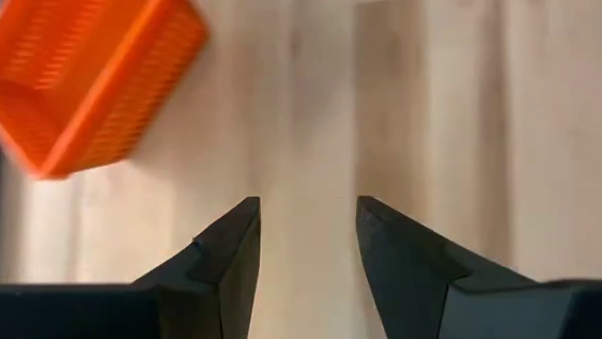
[request] Please give the horizontal and the vertical move that line up the jaws with the orange basket @ (92,43).
[1] 17.2 centimeters to the left / 4.4 centimeters up
[2] 17.2 centimeters to the right / 4.4 centimeters up
[3] 17.2 centimeters to the right / 4.4 centimeters down
[4] 17.2 centimeters to the left / 4.4 centimeters down
[reply] 1
[request] depth of the orange basket @ (92,43)
[1] 13.4 centimeters
[2] 29.2 centimeters
[3] 63.6 centimeters
[reply] 2
